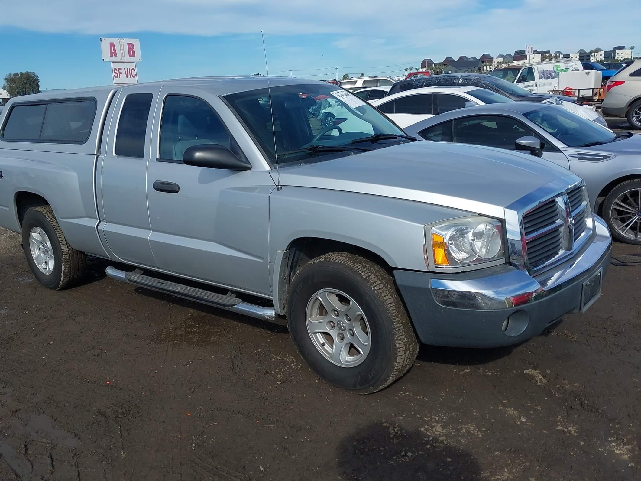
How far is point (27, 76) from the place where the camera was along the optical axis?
66664 millimetres

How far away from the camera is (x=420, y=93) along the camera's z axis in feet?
38.0

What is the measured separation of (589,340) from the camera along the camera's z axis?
440 centimetres

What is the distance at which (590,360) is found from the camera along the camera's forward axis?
411 centimetres

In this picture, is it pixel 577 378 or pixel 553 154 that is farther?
pixel 553 154

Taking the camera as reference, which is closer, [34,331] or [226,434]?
[226,434]

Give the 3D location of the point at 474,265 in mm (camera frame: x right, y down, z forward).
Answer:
(832, 134, 3348)

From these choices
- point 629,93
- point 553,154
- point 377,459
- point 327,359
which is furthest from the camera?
point 629,93

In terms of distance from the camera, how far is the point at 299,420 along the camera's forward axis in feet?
11.8

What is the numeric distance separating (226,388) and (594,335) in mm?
2640

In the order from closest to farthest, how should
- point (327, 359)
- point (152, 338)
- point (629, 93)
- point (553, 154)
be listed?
1. point (327, 359)
2. point (152, 338)
3. point (553, 154)
4. point (629, 93)

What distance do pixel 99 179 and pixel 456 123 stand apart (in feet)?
14.7

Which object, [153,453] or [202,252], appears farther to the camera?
[202,252]

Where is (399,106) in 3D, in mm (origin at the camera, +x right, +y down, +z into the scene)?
(1525, -2600, 11865)

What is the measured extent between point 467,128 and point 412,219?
460 cm

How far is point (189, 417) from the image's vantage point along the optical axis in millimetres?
3692

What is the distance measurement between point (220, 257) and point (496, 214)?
1918 millimetres

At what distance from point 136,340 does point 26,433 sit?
1329 mm

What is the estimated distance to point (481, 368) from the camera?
411 cm

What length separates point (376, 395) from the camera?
3.82 m

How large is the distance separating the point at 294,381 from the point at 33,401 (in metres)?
1.72

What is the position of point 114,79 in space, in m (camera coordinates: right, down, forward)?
(-4.31, -3.38, 12.57)

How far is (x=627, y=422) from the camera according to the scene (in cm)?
341
